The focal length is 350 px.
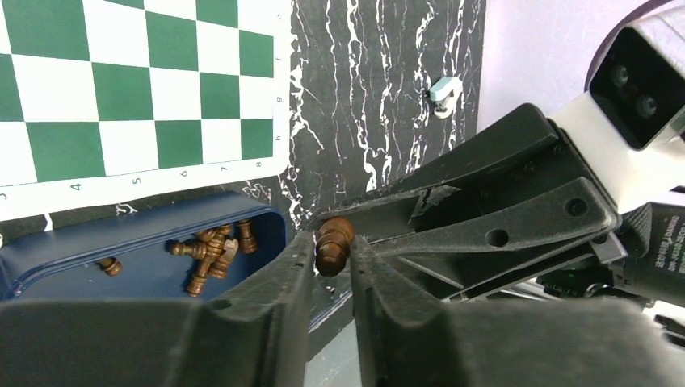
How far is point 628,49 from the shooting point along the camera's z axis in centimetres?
14.0

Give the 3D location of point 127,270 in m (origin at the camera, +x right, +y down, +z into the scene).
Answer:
(-0.160, 0.056, 0.264)

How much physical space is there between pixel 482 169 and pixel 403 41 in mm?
362

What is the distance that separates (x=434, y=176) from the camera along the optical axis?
0.174 m

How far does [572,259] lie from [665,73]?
0.270ft

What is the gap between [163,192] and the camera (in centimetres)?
27.4

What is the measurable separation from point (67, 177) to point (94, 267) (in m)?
0.067

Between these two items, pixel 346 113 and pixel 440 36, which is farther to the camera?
pixel 440 36

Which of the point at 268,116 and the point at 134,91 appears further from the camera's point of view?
the point at 268,116

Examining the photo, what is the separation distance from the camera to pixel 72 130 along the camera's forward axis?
220 millimetres

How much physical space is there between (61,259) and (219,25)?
0.201 metres

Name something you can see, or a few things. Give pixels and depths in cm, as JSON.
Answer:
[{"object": "board", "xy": [121, 97], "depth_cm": 23.6}, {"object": "blue tray", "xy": [73, 242], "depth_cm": 20.9}]

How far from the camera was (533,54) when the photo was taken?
64.5 cm

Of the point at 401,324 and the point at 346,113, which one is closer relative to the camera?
the point at 401,324

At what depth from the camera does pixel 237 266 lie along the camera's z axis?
34.2 centimetres

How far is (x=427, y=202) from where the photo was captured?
0.602 ft

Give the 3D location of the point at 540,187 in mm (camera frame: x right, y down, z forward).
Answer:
(98, -5, 166)

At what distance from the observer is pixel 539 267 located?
0.554ft
